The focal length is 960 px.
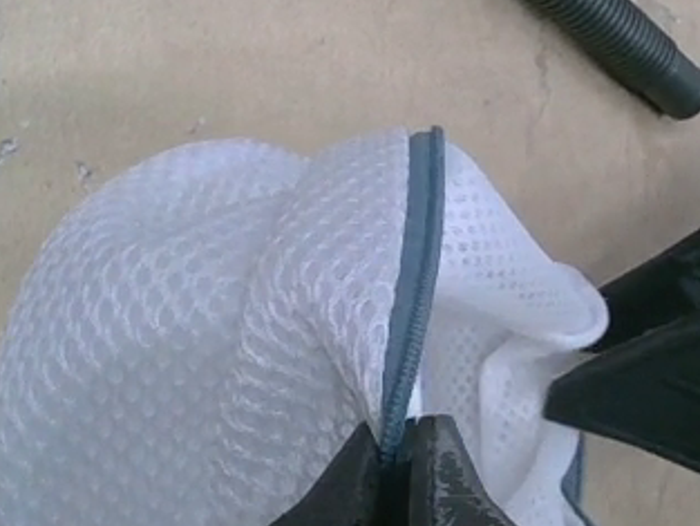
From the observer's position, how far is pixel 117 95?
0.899 ft

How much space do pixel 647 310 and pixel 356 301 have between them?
0.174 meters

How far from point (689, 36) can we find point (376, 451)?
1.197 ft

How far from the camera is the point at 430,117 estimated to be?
33.5 cm

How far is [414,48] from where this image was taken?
0.337 metres

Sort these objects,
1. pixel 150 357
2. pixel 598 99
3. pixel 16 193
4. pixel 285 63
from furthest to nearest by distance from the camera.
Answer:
pixel 598 99 → pixel 285 63 → pixel 16 193 → pixel 150 357

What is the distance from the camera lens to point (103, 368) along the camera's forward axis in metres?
0.204

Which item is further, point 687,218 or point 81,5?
point 687,218

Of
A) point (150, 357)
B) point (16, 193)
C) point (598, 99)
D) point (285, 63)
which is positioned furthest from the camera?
point (598, 99)

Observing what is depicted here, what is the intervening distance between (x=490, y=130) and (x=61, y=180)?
158 mm

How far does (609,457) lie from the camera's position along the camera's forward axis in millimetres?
361

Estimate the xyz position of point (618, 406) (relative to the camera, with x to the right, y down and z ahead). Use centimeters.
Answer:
(7.4, 3.9, 25.8)

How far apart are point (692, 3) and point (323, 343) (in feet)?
1.113

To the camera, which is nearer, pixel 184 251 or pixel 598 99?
pixel 184 251

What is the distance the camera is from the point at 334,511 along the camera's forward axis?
0.341ft

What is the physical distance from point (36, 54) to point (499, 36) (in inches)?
6.78

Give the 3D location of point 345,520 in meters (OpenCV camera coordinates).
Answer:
(0.000, 0.027, 0.100)

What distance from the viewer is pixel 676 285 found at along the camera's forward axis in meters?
0.308

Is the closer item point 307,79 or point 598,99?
point 307,79

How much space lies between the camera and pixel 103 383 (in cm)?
20.4

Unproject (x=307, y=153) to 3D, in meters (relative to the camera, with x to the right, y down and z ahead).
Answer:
(-0.012, -0.034, 0.305)

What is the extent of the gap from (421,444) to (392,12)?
233 mm

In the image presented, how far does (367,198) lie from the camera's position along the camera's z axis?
187mm
